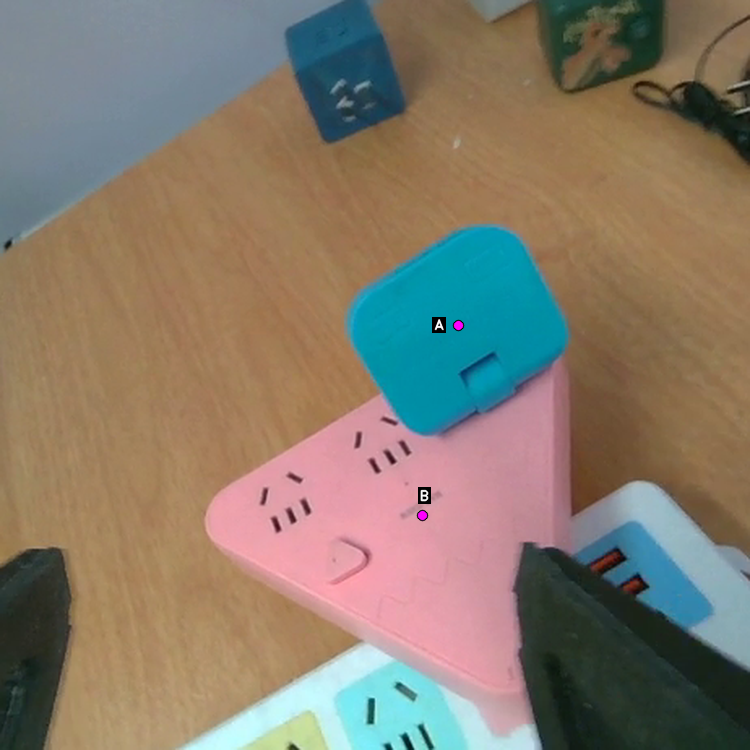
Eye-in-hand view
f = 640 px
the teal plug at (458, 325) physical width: 0.06 m
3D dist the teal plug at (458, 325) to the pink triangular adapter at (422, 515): 0.06 m
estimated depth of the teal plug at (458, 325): 0.21 m
